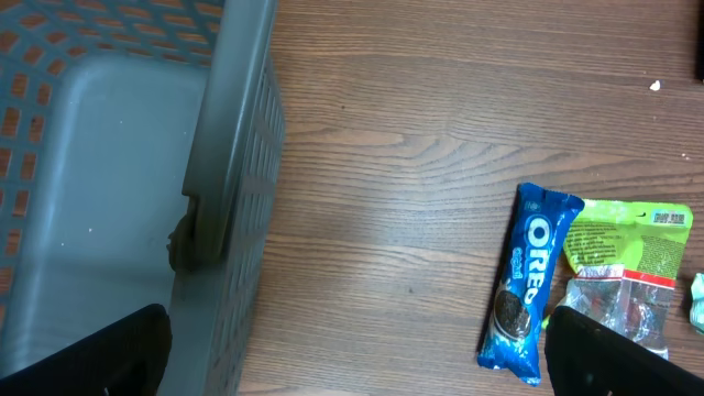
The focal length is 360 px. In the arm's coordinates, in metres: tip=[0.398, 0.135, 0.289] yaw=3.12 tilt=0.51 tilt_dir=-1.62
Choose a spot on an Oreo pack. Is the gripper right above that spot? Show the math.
Oreo pack: pixel (548, 208)
Going straight down, the gripper lands at: (347, 244)
Error right in the image ~ 0.206 m
Error up in the image ~ 0.041 m
Image right, in the arm's axes = (cos(yaw), sin(yaw)) = (cos(3.12), sin(3.12)) = (-1.000, 0.022)
Image up, in the arm's axes = (-sin(yaw), cos(yaw)) = (-0.022, -1.000)
Move = error right * image right + error up * image up = 0.206 * (-1.000, 0.022) + 0.041 * (-0.022, -1.000) = (-0.207, -0.036) m
Target = tip + move = (0.398, 0.135) + (-0.207, -0.036) = (0.191, 0.099) m
Length of the move = sqrt((-0.207)**2 + (-0.036)**2) = 0.210 m
Lined up (within 0.02 m)? 0.210 >= 0.02, so no
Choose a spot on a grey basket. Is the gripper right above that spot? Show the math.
Grey basket: pixel (121, 160)
Going straight down, the gripper lands at: (347, 244)
Error right in the image ~ -0.243 m
Error up in the image ~ 0.087 m
Image right, in the arm's axes = (cos(yaw), sin(yaw)) = (cos(3.12), sin(3.12)) = (-1.000, 0.022)
Image up, in the arm's axes = (-sin(yaw), cos(yaw)) = (-0.022, -1.000)
Move = error right * image right + error up * image up = -0.243 * (-1.000, 0.022) + 0.087 * (-0.022, -1.000) = (0.241, -0.092) m
Target = tip + move = (0.398, 0.135) + (0.241, -0.092) = (0.639, 0.043) m
Length of the move = sqrt(0.241**2 + (-0.092)**2) = 0.258 m
Lined up (within 0.02 m)? 0.258 >= 0.02, so no
